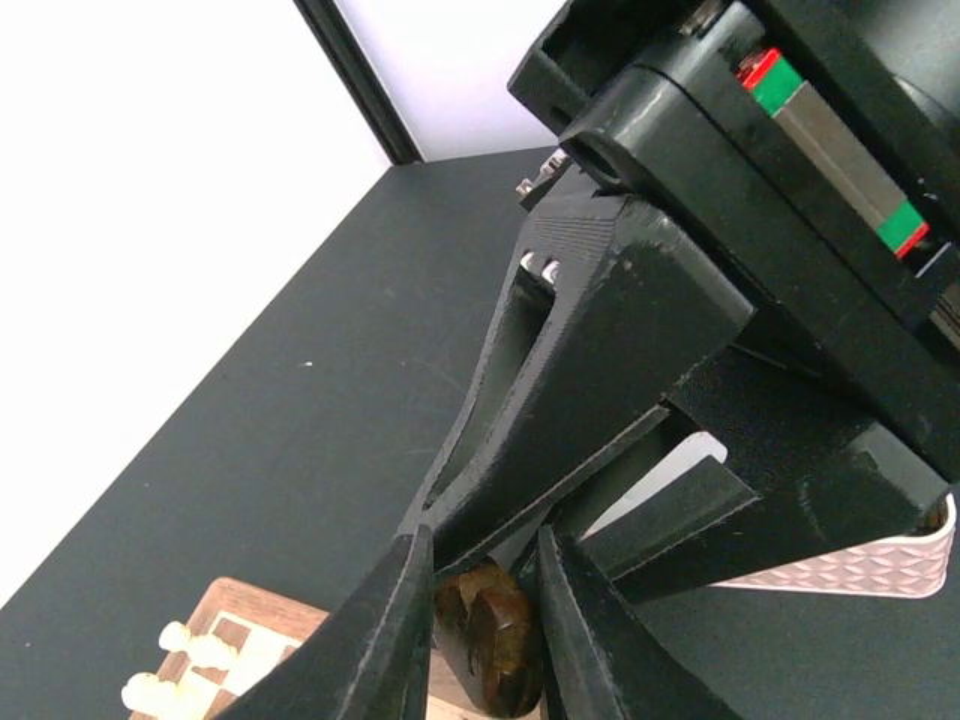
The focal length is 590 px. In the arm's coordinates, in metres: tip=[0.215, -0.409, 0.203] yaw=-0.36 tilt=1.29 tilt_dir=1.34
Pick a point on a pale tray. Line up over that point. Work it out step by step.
Pale tray: at (855, 567)
Where the gripper would land: (486, 567)
Offset right in the image ≈ 0.076 m
Offset up in the image ≈ 0.061 m
Image right, in the arm's axes = (cos(yaw), sin(yaw)) = (cos(-0.36), sin(-0.36)) = (0.936, -0.352)
Image up, in the arm's axes = (-sin(yaw), cos(yaw)) = (0.352, 0.936)
Move = offset right · image right + offset up · image up = 0.076 · (0.936, -0.352) + 0.061 · (0.352, 0.936) = (0.093, 0.030) m
New position = tip + move = (0.215, -0.409) + (0.093, 0.030) = (0.308, -0.379) m
Distance to move = √(0.093² + 0.030²) = 0.098 m
Lined up already (within 0.02 m)? 0.098 ≥ 0.02, so no
